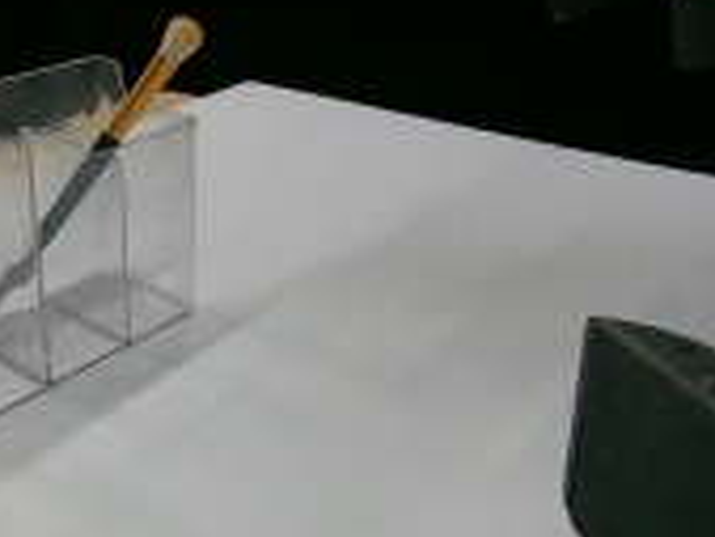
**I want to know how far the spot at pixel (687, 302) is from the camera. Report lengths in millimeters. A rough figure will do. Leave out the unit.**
442

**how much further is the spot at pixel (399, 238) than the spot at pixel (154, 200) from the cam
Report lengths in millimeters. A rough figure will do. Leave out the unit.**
130

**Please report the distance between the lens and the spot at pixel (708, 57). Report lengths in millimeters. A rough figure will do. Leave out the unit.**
275

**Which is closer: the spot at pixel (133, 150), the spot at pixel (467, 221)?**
spot at pixel (133, 150)

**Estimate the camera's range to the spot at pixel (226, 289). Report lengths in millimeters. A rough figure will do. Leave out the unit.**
416

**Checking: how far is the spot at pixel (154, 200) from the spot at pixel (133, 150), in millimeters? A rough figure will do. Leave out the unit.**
26

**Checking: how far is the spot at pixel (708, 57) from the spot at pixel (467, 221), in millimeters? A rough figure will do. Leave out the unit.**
239

